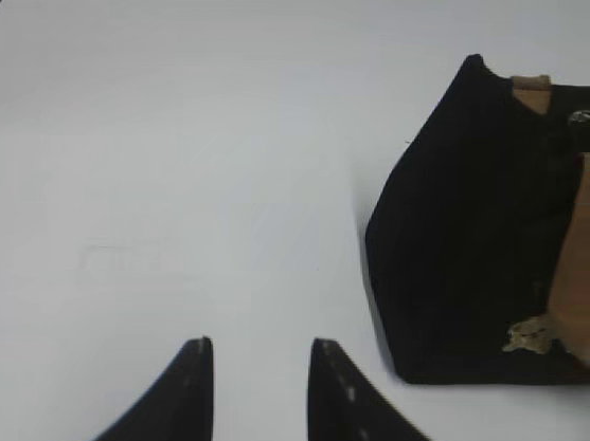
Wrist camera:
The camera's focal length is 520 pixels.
[request] Tell me whether the bag at (463, 243) is left or right of the end effector.
[reply] Right
[request] Would the bag at (463, 243) remain out ahead of the end effector after it moves 20 in forward? True or false?
[reply] False
